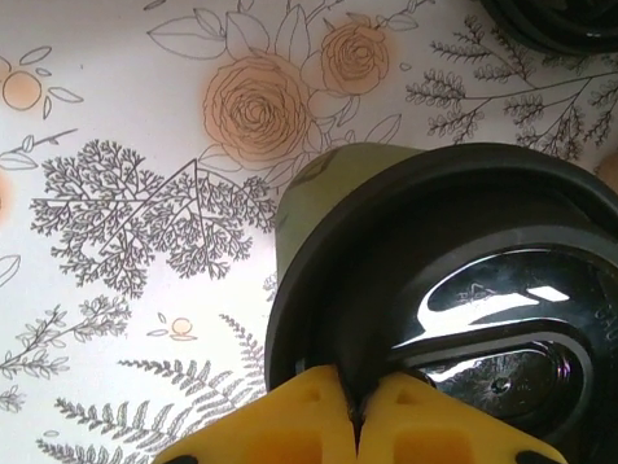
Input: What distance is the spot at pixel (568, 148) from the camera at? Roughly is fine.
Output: ~214 mm
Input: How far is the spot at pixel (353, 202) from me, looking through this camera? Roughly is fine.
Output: ~91 mm
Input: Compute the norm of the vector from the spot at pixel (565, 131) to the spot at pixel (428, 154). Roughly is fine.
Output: ~154 mm
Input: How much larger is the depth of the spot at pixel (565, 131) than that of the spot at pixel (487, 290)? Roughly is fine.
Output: ~126 mm
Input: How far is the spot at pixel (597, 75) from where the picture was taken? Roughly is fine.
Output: ~206 mm
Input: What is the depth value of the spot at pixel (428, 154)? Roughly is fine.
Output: ~91 mm
